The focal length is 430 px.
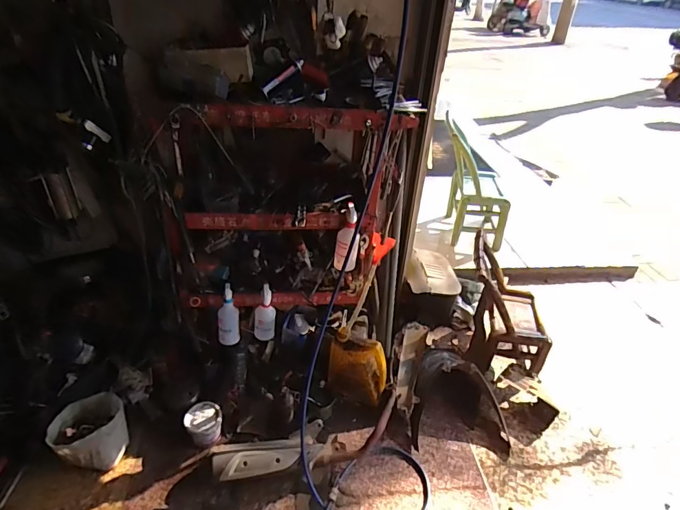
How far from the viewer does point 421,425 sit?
1534 mm

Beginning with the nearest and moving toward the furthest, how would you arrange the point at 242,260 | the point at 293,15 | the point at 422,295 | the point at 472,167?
the point at 293,15 → the point at 242,260 → the point at 422,295 → the point at 472,167

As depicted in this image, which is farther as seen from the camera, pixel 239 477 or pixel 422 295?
pixel 422 295

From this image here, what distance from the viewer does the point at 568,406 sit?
1.605 m

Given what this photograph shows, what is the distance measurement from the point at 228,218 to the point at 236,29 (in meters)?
0.553

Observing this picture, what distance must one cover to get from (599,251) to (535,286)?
55.7 cm

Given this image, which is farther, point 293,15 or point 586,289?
point 586,289

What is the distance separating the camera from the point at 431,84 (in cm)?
141.8

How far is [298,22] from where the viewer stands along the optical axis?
131.0cm

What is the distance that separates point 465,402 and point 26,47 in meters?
1.858

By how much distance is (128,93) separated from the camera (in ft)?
4.068

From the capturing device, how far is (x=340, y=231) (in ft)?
4.456

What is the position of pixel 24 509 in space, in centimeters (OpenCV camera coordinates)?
(-88.5, 71.4, 121.4)

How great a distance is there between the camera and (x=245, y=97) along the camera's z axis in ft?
4.179

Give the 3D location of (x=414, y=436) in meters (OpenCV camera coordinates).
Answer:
(0.256, 0.624, 1.492)

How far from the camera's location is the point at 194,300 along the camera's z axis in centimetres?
141.8

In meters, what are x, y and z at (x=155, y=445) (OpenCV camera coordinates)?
(-0.616, 0.638, 1.448)

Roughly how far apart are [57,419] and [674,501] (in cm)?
190.5

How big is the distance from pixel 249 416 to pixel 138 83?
113.2 cm

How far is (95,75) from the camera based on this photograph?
44.38 inches

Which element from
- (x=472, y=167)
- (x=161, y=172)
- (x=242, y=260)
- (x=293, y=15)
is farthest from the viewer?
(x=472, y=167)

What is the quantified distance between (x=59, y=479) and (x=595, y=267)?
8.049 feet

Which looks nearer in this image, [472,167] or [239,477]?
[239,477]
